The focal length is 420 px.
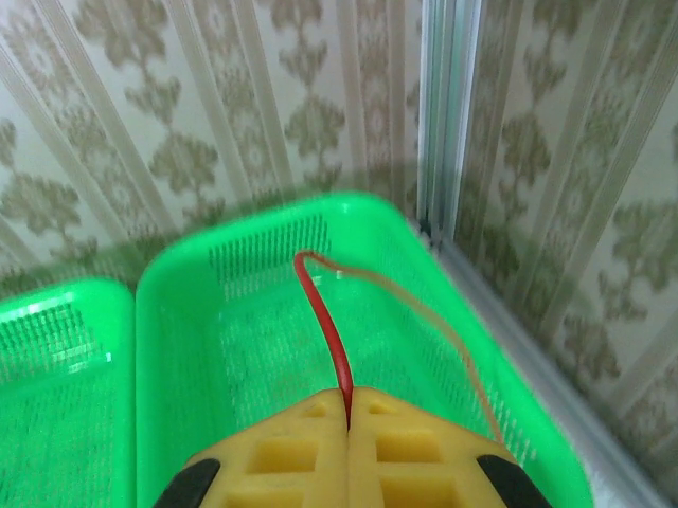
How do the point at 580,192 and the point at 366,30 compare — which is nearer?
the point at 580,192

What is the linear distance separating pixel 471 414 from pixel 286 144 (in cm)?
31.9

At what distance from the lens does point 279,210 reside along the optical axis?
1.471 feet

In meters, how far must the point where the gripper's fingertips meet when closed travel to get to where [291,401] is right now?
0.319

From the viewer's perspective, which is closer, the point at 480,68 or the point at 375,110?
the point at 480,68

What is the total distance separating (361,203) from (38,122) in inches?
11.92

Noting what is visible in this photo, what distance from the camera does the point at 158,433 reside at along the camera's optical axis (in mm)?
292

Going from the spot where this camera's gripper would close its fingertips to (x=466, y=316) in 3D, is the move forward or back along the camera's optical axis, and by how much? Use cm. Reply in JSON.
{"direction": "forward", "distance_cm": 23.5}

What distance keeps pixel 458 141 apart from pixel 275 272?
26.0 centimetres

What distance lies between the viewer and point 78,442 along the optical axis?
15.14 inches

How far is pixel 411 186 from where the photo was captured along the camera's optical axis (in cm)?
54.9

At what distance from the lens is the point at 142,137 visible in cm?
38.9

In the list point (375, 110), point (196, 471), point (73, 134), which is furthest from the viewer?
point (375, 110)

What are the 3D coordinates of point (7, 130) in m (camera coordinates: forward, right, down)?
(0.347, -0.284, -0.105)

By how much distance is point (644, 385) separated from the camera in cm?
33.3

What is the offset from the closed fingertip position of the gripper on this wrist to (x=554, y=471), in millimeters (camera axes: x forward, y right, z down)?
(160, 130, 99)

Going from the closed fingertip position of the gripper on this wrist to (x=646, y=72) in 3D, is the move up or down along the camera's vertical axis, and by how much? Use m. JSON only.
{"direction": "up", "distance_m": 0.148}

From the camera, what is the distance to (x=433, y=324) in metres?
0.370

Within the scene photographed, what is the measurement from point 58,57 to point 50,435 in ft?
1.122

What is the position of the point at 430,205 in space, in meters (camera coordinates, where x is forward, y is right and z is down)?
(0.556, 0.119, -0.064)

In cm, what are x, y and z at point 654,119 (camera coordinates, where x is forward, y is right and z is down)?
(25.8, 19.7, -8.5)

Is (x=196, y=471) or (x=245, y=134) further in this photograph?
(x=245, y=134)

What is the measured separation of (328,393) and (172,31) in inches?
14.21

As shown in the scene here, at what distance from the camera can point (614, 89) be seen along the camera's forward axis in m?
0.276

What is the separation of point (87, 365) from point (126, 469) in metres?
0.215

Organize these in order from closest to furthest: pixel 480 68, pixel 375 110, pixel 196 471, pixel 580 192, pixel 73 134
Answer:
pixel 196 471
pixel 580 192
pixel 73 134
pixel 480 68
pixel 375 110

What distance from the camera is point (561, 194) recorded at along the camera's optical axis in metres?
0.355
